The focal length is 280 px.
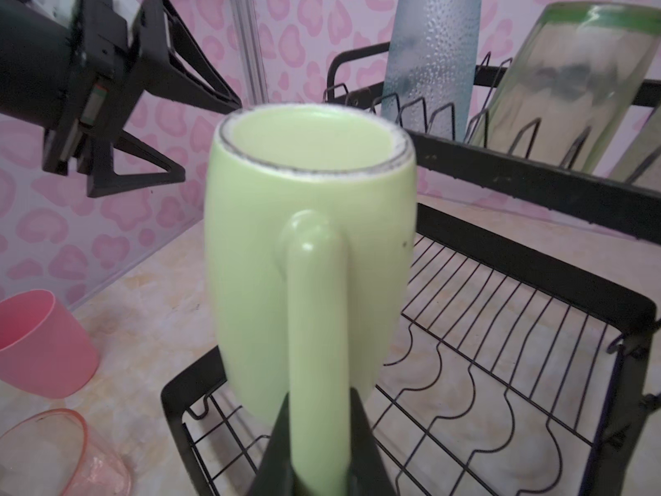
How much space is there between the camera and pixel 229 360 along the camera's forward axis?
0.343 ft

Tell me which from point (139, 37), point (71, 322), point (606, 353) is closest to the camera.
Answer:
point (139, 37)

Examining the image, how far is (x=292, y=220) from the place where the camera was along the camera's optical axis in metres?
0.066

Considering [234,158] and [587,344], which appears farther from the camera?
[587,344]

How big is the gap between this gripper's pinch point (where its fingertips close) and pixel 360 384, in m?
0.020

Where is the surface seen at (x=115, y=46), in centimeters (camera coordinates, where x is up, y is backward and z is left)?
(10.2, -14.6, 11.7)

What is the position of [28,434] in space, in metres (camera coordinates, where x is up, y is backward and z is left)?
(-0.139, -0.209, 0.241)

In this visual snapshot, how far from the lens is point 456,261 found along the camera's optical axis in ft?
1.453

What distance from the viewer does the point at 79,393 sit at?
0.313 metres

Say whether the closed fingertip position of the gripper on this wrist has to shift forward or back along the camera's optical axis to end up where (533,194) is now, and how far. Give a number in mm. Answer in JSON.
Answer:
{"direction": "forward", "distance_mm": 44}

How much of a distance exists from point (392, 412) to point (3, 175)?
0.578 m

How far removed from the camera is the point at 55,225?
0.427 metres

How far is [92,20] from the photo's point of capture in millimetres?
140

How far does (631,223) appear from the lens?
119 millimetres

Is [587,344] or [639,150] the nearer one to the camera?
[639,150]

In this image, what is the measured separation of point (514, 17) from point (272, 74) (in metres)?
0.480

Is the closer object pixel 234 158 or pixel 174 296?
pixel 234 158

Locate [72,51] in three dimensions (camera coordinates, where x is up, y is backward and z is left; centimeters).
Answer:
(10.3, -14.9, 14.4)

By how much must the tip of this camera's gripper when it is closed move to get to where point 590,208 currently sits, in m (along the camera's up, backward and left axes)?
(0.067, -0.032, -0.118)

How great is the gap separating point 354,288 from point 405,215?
0.025m

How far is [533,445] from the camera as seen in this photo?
0.825 feet

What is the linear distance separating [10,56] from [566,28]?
0.296 meters

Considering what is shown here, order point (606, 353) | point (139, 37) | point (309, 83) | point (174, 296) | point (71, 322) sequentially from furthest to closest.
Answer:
point (309, 83)
point (174, 296)
point (606, 353)
point (71, 322)
point (139, 37)

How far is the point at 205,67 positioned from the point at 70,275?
1.564 ft

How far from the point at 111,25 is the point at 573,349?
474 millimetres

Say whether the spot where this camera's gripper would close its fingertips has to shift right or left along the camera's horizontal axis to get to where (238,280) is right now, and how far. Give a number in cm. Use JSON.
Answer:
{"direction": "left", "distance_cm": 2.2}

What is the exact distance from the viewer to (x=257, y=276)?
0.078 metres
